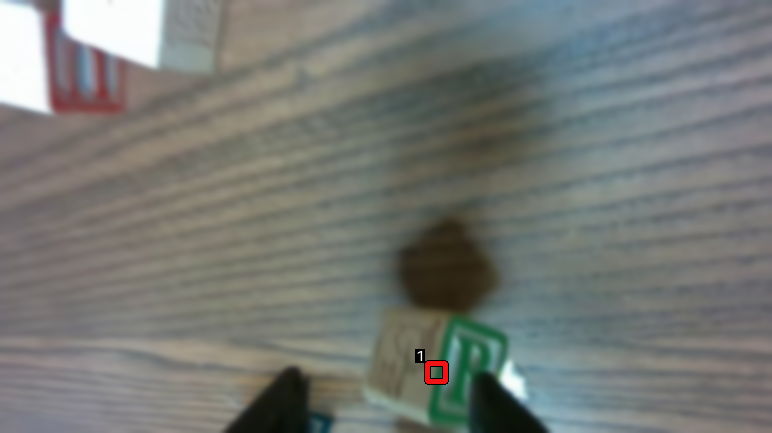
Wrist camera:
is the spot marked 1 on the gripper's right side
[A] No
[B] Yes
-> B
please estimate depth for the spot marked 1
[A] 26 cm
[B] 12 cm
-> B
